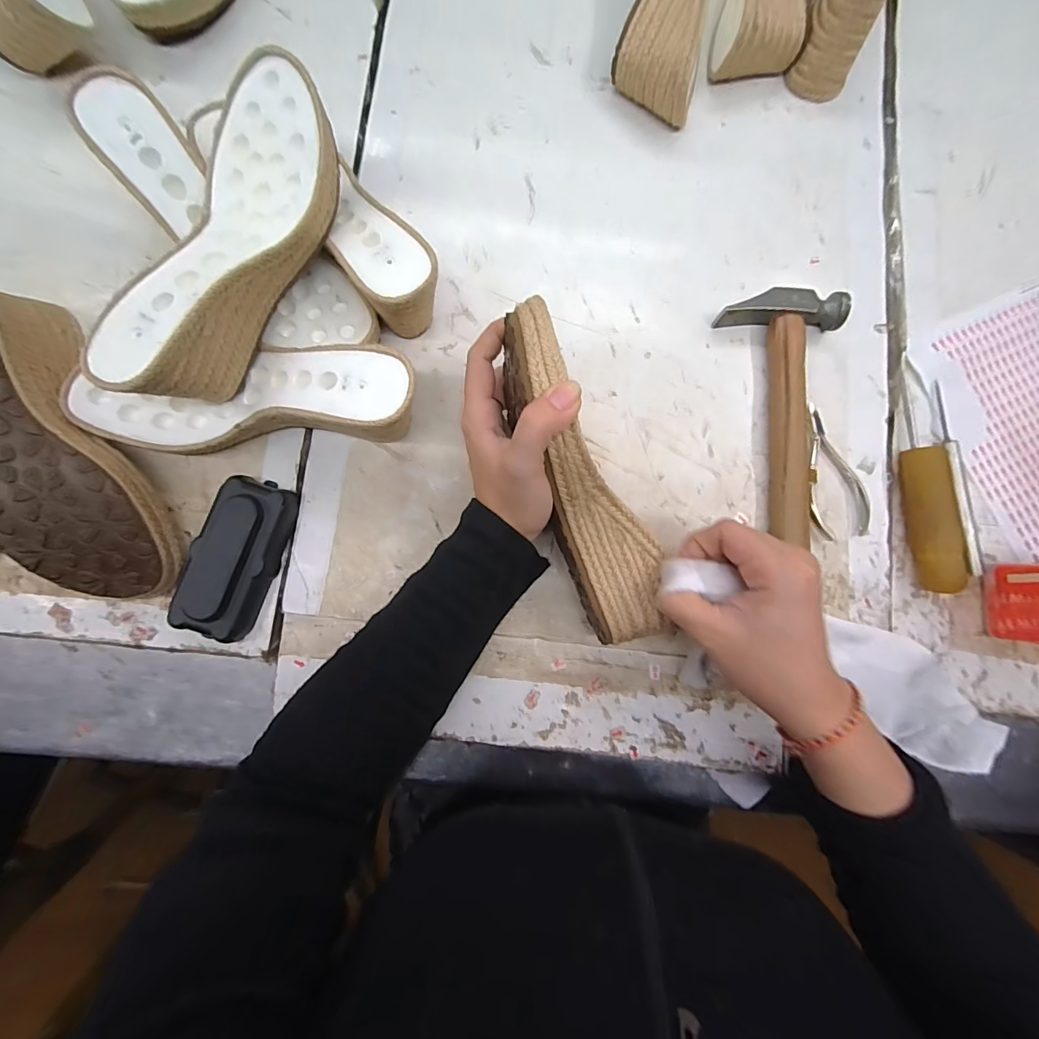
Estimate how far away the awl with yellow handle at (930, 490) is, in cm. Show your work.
Edges: (906, 358), (937, 594)
Real size: about 17.5 cm
Size in the image = sqrt((937 - 906)^2 + (594 - 358)^2) = 238 px
Focal length: about 450 px
Distance from the camera = focal length * real size / size in the image = 450 * 17.5 / 238 = 33.1 cm
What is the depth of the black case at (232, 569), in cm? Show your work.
Edges: (265, 482), (207, 638)
Real size: about 11.4 cm
Size in the image = sqrt((265 - 207)^2 + (638 - 482)^2) = 166 px
Distance from the camera = focal length * real size / size in the image = 450 * 11.4 / 166 = 30.9 cm
